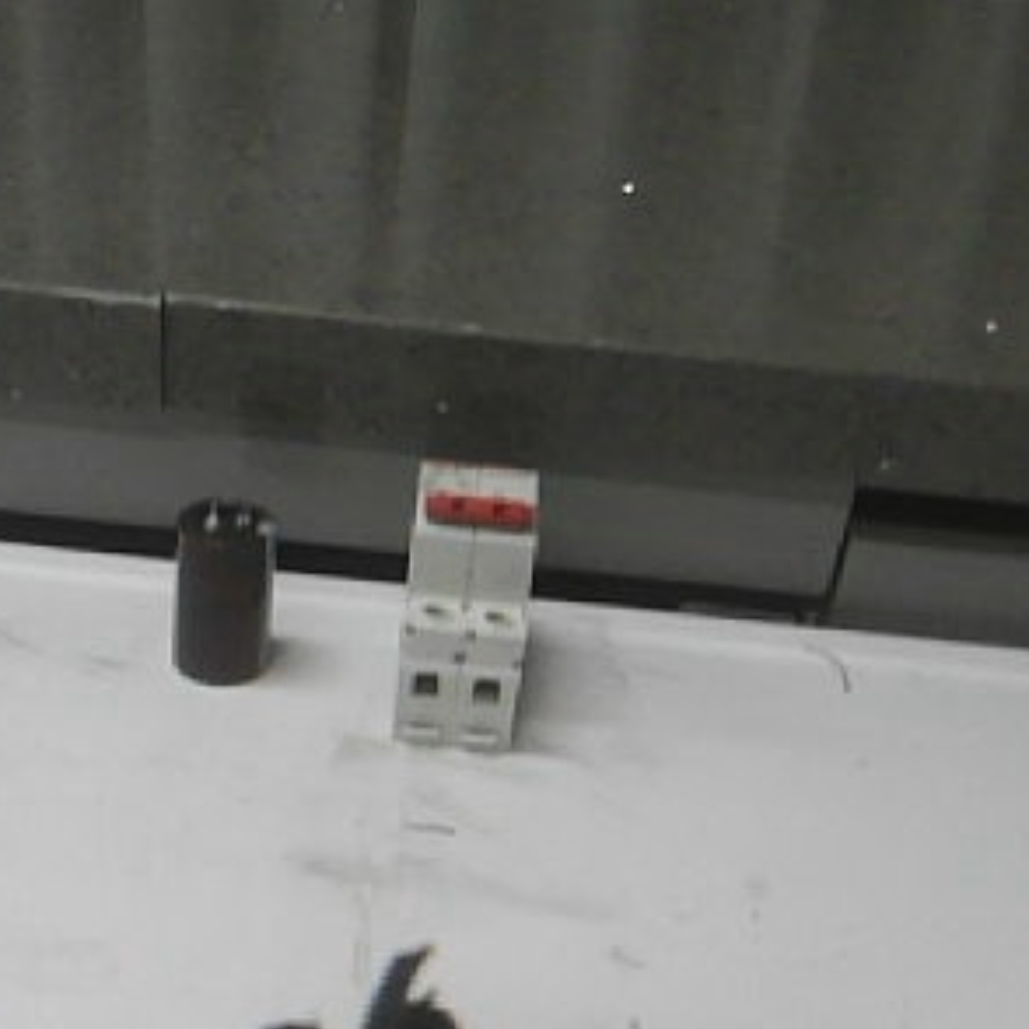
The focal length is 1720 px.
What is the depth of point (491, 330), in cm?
53.5
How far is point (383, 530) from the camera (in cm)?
58.7
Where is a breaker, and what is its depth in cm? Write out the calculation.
Pixel: (467, 607)
Edge pixels: (454, 748), (482, 466)
Span in pixels = sqrt((482 - 454)^2 + (748 - 466)^2) = 283 px
Real span: about 8.4 cm
Depth = focal length * real span / span in pixels = 1720 * 8.4 / 283 = 51.1 cm
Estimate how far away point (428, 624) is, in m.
0.486
